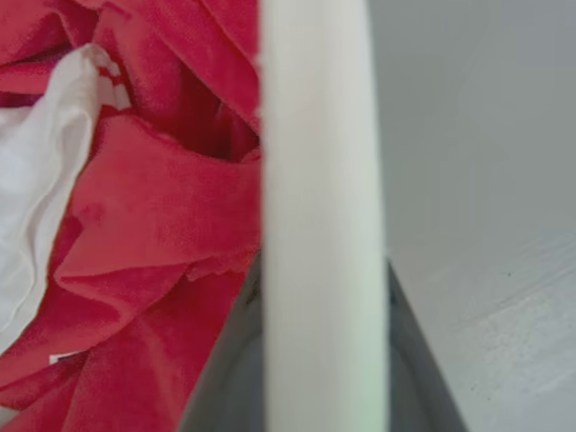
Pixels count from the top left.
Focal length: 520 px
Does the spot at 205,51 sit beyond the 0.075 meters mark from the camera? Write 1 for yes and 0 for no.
1
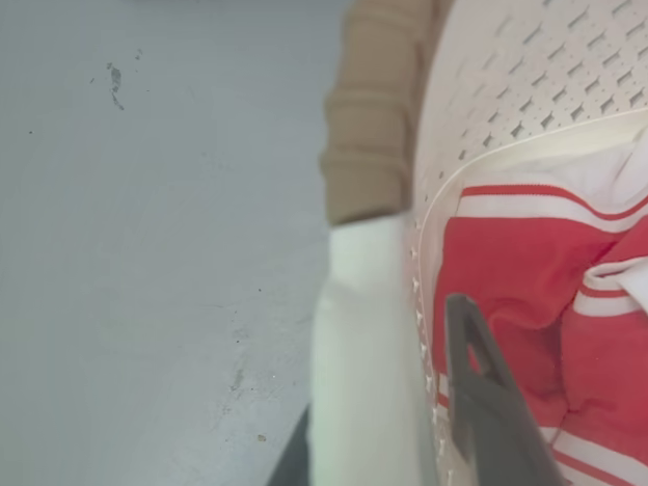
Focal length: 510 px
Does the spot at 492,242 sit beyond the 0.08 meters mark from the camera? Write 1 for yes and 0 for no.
1
